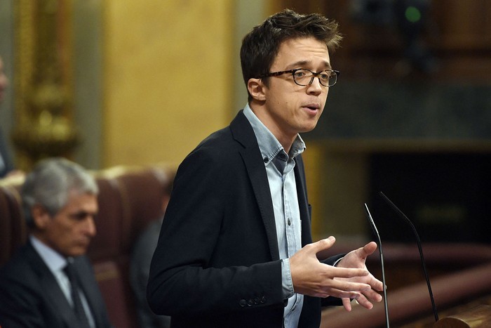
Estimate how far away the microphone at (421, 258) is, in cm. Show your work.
Edges: (381, 191), (438, 320)
Physical span parallel to the image plane: about 25.7 cm
Apparent span = sqrt((438 - 381)^2 + (320 - 191)^2) = 141 px
Focal length: about 4230 px
Distance from the camera = focal length * physical span / apparent span = 4230 * 25.7 / 141 = 771.0 cm
